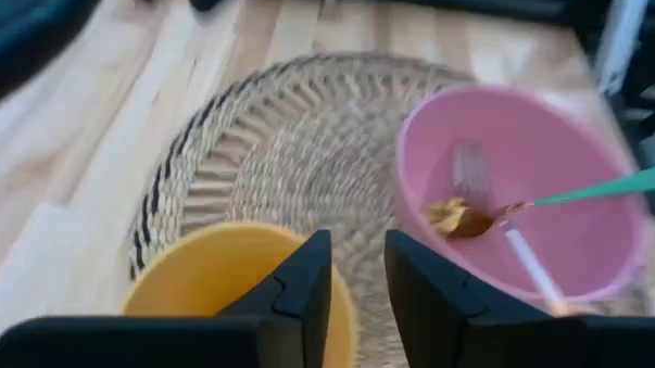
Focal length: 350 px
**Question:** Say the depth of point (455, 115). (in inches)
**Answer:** About 10.1 in from the camera.

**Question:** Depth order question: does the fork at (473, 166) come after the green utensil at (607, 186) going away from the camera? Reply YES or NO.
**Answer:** YES

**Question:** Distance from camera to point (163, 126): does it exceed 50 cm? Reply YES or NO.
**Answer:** NO

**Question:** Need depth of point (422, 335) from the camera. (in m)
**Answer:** 0.076 m or so.

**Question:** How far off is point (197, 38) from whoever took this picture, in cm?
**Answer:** I'd say 37.6 cm.

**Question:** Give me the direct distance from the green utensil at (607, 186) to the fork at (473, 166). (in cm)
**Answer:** ~8.7 cm

